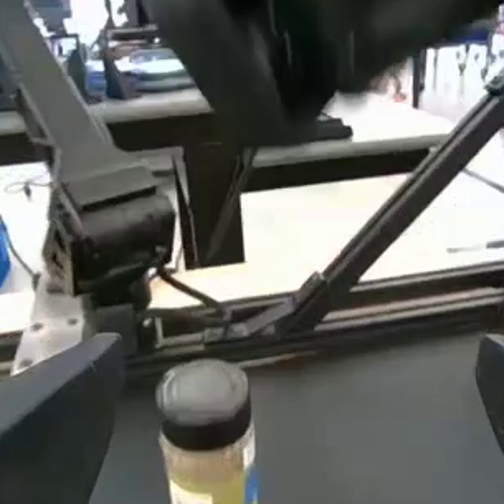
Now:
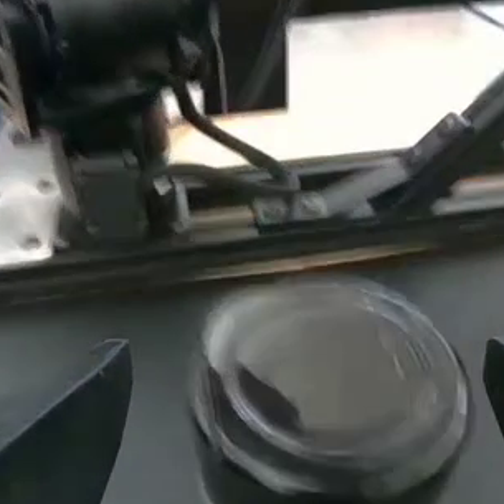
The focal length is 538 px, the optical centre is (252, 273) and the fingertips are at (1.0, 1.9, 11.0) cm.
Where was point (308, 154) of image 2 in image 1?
[239, 296]
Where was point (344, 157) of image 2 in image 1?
[260, 297]
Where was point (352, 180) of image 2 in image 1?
[264, 313]
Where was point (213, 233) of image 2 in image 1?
[178, 348]
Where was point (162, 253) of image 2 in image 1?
[146, 362]
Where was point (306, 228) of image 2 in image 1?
[234, 343]
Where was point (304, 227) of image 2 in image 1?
[233, 342]
